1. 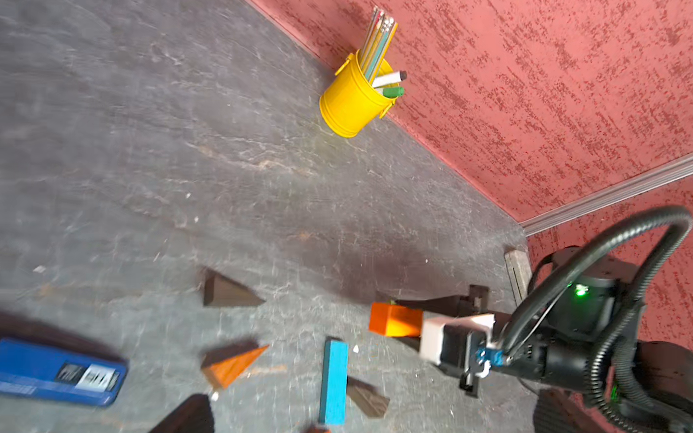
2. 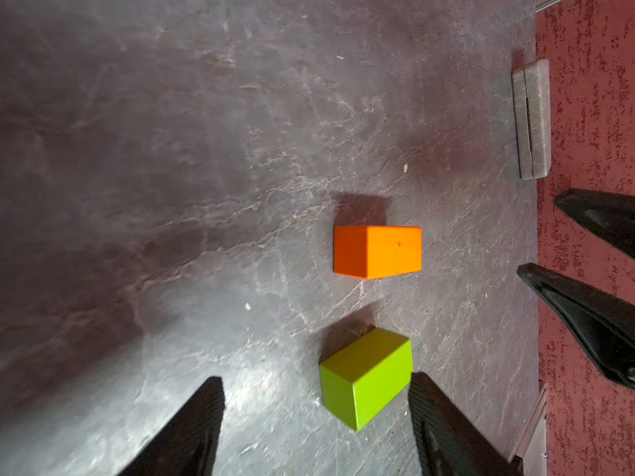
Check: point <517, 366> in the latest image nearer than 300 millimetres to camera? no
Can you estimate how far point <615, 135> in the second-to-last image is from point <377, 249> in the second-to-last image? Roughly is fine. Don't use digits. six hundred twenty-six millimetres
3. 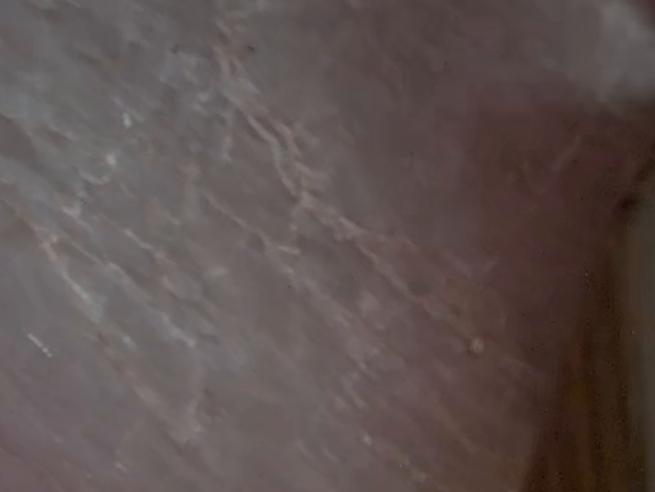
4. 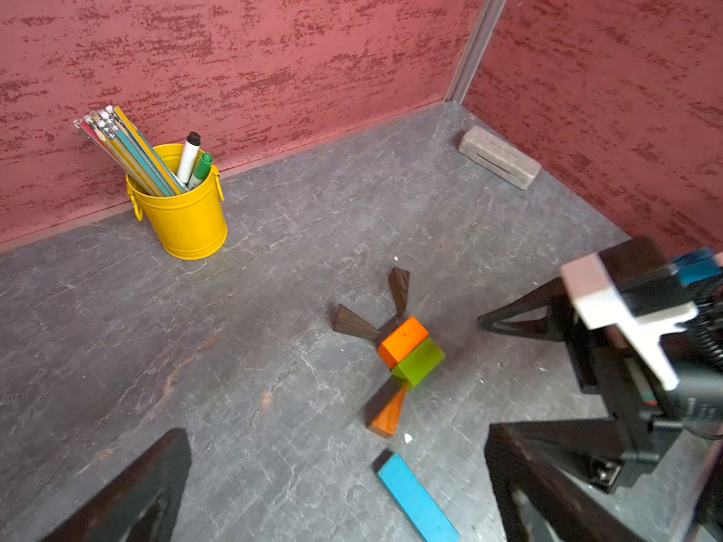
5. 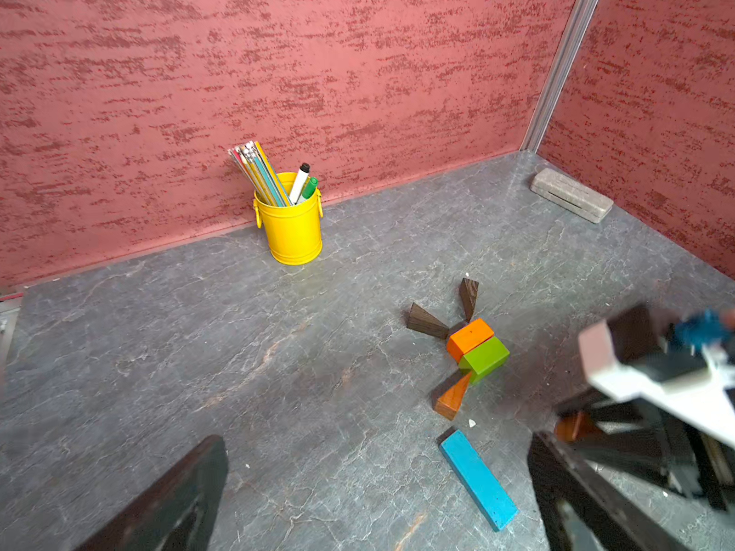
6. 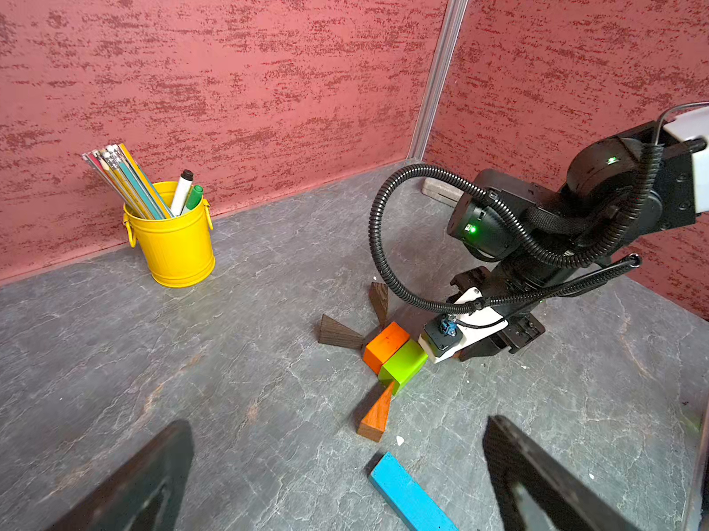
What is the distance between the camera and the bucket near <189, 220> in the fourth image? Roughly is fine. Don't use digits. three hundred sixty-seven millimetres
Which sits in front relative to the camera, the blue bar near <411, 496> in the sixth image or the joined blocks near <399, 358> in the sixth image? the blue bar
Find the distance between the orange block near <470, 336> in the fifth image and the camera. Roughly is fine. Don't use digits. four hundred twenty-eight millimetres
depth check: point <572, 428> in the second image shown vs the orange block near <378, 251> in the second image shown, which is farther point <572, 428> in the second image shown
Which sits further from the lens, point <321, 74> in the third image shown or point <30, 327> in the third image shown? point <30, 327> in the third image shown
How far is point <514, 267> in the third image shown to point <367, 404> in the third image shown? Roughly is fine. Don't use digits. forty-one millimetres
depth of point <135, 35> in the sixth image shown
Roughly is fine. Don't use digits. three hundred sixty-seven millimetres
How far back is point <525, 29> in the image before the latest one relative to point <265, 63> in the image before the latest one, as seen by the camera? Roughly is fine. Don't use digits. one hundred seventy-two millimetres
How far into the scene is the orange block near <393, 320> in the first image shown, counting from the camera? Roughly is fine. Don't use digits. three hundred fifty-three millimetres
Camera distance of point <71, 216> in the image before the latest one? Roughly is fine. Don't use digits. four hundred ninety-seven millimetres
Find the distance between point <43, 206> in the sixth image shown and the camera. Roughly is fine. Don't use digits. three hundred ninety-seven millimetres
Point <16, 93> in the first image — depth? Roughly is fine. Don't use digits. three hundred forty-nine millimetres
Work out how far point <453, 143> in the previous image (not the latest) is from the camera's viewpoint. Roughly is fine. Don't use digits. seven hundred fifty millimetres
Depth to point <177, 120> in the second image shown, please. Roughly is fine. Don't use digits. one hundred seventeen millimetres
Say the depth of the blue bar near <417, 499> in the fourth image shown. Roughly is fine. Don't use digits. three hundred seventeen millimetres
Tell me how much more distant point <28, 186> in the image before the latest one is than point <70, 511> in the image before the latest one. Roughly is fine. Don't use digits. one hundred twenty-eight millimetres
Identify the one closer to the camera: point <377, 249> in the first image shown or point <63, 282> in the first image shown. point <63, 282> in the first image shown
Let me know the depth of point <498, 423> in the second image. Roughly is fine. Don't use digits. three hundred ninety-nine millimetres
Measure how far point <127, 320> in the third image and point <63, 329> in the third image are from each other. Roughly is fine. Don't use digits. twenty-two millimetres
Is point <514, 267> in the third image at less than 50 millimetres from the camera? no
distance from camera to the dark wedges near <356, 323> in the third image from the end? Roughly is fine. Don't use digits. three hundred ninety millimetres
